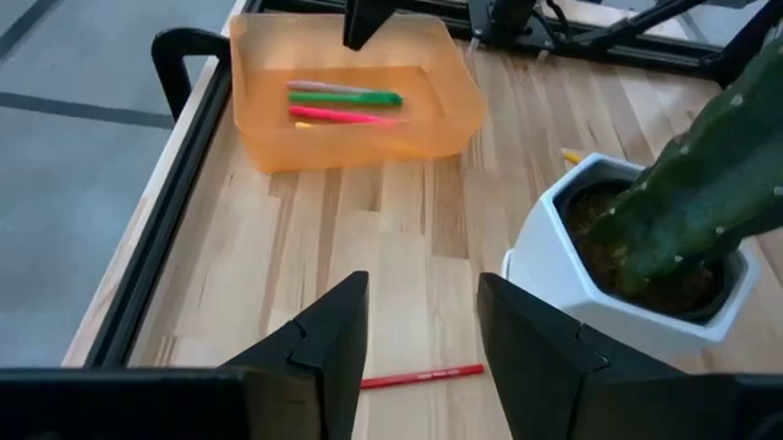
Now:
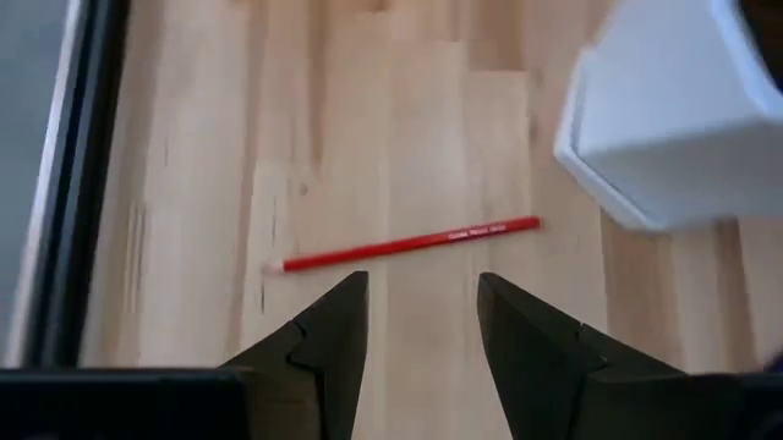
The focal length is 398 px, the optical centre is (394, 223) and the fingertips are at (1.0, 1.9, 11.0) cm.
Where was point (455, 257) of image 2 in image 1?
[421, 394]
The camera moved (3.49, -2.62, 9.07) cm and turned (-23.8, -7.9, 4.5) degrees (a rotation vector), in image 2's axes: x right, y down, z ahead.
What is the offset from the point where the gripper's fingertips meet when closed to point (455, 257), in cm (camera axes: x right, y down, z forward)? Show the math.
Same point in image 1: (421, 394)
Lens distortion: small
Corrected for the turn = (421, 394) rotated by (23.8, 7.9, -4.5) degrees = (480, 216)
Disparity in y = 216 - 257 = -41 px
Pixels from centre = 216 - 223 = -7 px
Depth = (focal length × move down - pixels from centre × move ahead) / disparity = (398 × (-2.62) - (-7) × 9.07) / (-41) = (-1042.76 - (-63.49)) / (-41) = -979.27 / (-41) = 23.9 cm
Right of the camera = (x - centre x) × depth / focal length = (455 - 394) × 23.9 / 398 = 3.7 cm
Down from the camera = (y - centre y) × depth / focal length = (257 - 223) × 23.9 / 398 = 2.0 cm
Offset = (right, down, depth) - fingertips = (3.7, 2.0, 23.9) - (1.0, 1.9, 11.0) = (2.7, 0.1, 12.9) cm
Between the fingers? no
